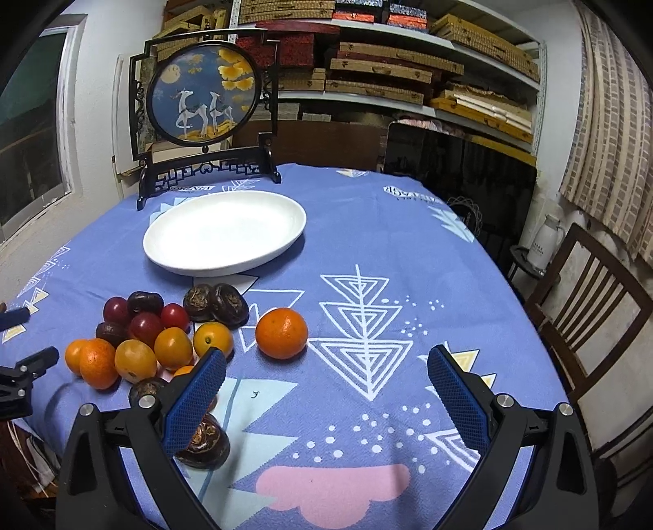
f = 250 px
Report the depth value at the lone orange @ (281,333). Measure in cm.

~19.5 cm.

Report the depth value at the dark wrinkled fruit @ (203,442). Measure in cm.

~11.8 cm.

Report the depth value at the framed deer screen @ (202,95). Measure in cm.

~45.0 cm.

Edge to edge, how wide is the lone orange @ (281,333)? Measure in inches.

~1.8 in.

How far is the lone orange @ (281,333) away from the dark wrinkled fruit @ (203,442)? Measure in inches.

~4.1 in.

